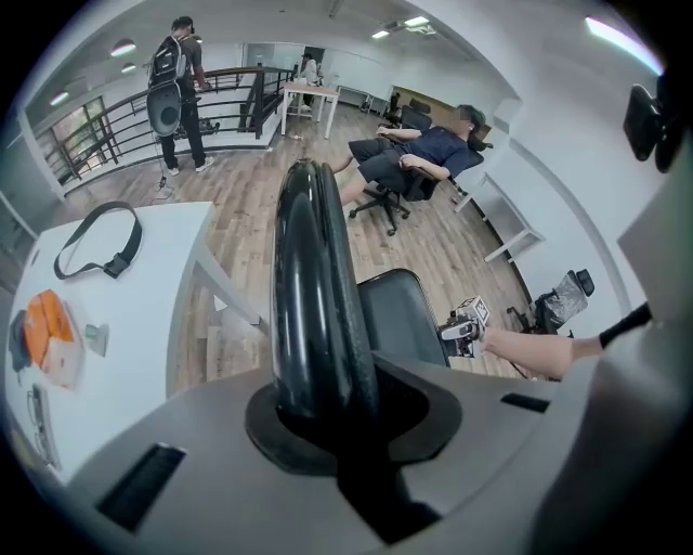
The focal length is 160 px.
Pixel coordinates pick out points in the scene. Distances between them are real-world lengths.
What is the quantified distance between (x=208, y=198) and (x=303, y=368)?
5.698ft

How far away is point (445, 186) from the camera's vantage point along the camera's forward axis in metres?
2.583

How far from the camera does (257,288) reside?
917 millimetres

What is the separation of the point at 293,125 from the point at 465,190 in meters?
3.513

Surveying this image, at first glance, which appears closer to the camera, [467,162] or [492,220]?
[467,162]

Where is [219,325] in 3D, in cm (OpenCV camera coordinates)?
(-70.8, 29.3, 75.8)

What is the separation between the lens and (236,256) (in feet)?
3.182

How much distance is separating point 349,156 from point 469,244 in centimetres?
181.5

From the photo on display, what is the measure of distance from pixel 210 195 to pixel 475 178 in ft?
13.322

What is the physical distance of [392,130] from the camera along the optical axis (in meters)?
1.110

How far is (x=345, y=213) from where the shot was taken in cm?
144.1

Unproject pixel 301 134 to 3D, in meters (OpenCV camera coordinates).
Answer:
(-0.712, -2.218, 2.112)

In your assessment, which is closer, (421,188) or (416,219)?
(421,188)

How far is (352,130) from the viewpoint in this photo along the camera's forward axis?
281.2 centimetres

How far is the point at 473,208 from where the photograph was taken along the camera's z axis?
8.348 feet

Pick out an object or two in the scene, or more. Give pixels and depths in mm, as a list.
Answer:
- office chair (384, 199): 1443 mm

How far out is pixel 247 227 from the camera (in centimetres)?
109.2
